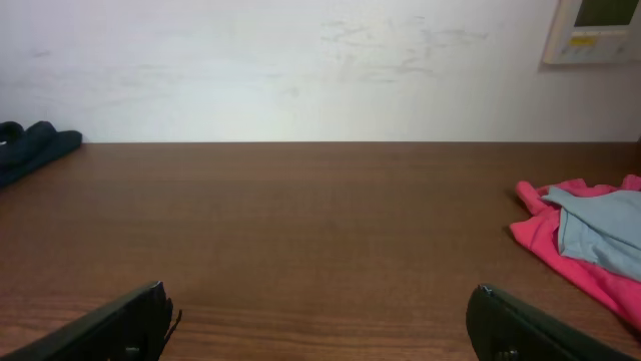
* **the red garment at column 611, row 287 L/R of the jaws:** right
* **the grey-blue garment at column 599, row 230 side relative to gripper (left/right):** right
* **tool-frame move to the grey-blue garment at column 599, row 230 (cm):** 31 right; 13 down; 23 forward
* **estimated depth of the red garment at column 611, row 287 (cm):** 29
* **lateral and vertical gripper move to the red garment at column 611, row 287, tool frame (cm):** 26 right; 14 down
